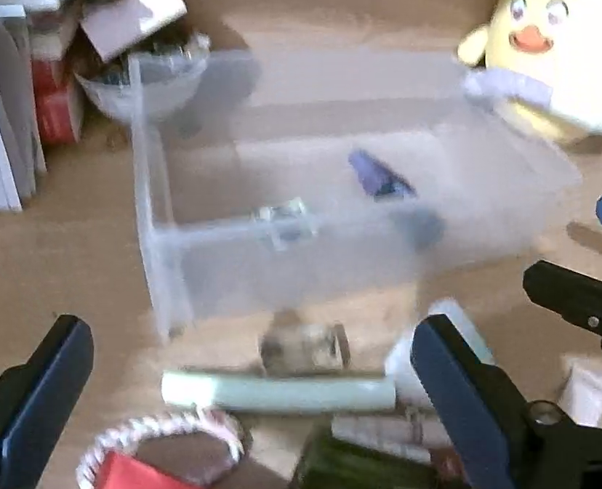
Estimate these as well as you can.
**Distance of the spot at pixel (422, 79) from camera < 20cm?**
no

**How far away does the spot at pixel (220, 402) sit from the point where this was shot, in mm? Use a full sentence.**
Along the camera's viewing axis, the spot at pixel (220, 402) is 197mm out.

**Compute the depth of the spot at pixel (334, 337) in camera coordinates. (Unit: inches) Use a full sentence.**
The estimated depth of the spot at pixel (334, 337) from the camera is 9.3in.

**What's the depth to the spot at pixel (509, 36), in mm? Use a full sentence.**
The spot at pixel (509, 36) lies at roughly 356mm from the camera.

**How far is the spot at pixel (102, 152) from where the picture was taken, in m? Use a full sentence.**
The spot at pixel (102, 152) has a depth from the camera of 0.317m.

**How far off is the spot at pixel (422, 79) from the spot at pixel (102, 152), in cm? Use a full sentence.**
Going straight from the spot at pixel (102, 152) to the spot at pixel (422, 79) covers 26.7cm.

